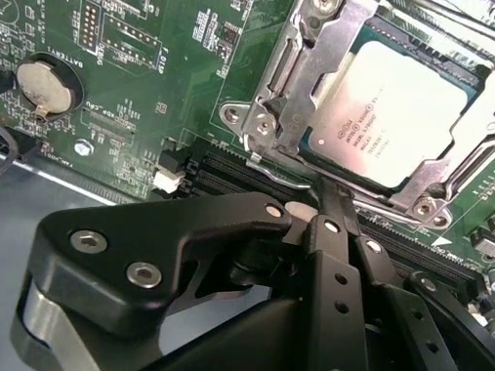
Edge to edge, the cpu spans 4.5 centimeters.
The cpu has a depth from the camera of 12.6 centimeters.
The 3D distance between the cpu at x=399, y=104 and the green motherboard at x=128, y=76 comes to 9.9 centimeters.
